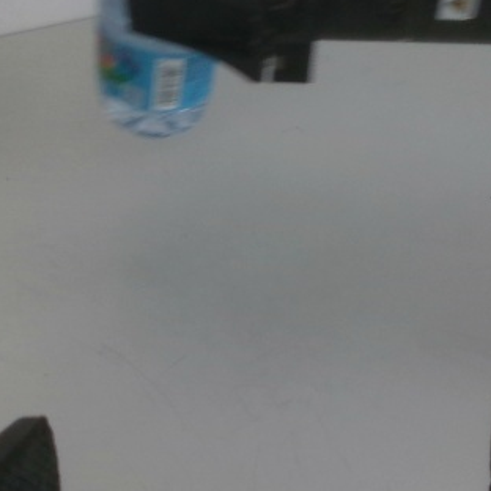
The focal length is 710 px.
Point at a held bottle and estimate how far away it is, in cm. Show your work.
Pixel: (151, 71)
Opposite edges: (97, 39), (198, 117)
Apparent size = sqrt((198 - 97)^2 + (117 - 39)^2) = 128 px
Physical size: about 6.4 cm
Distance from the camera = focal length * physical size / apparent size = 710 * 6.4 / 128 = 35.5 cm
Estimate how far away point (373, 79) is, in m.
0.613
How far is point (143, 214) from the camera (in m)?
0.487
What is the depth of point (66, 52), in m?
0.616
